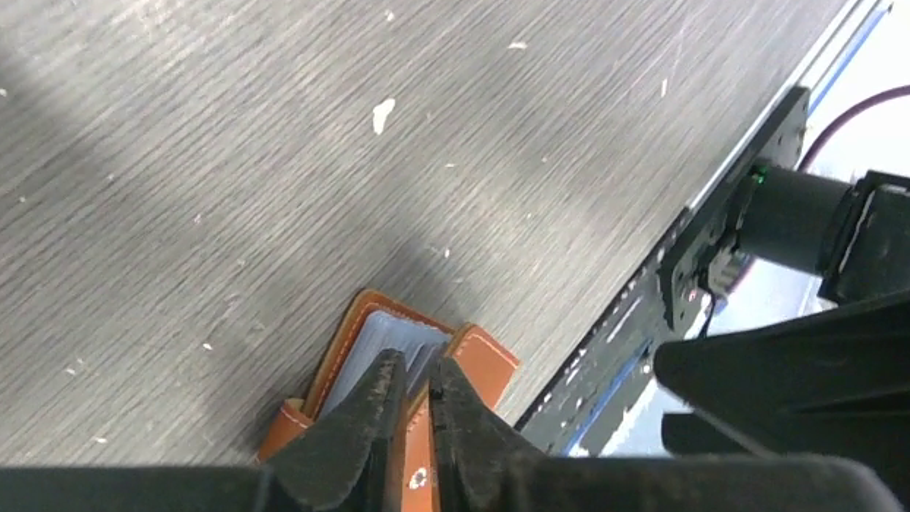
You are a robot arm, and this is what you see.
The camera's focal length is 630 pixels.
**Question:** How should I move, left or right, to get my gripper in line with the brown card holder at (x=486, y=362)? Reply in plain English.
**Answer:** Relative to the gripper, the brown card holder at (x=486, y=362) is on the right.

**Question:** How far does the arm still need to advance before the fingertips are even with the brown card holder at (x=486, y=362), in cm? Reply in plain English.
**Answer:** The fingertips would draw even with the brown card holder at (x=486, y=362) after a forward move of 3.4 cm.

